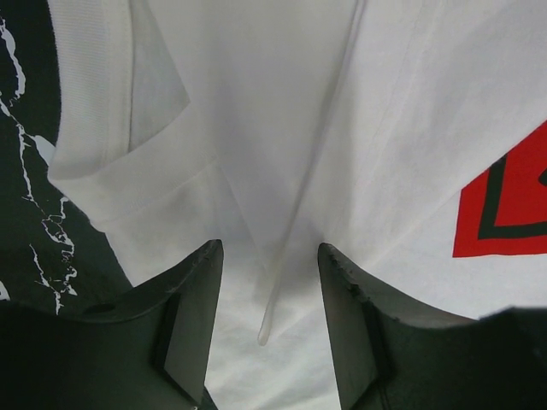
[request] Is the white t-shirt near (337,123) less than 4 cm away from the gripper tips or not?
a. No
b. Yes
[reply] a
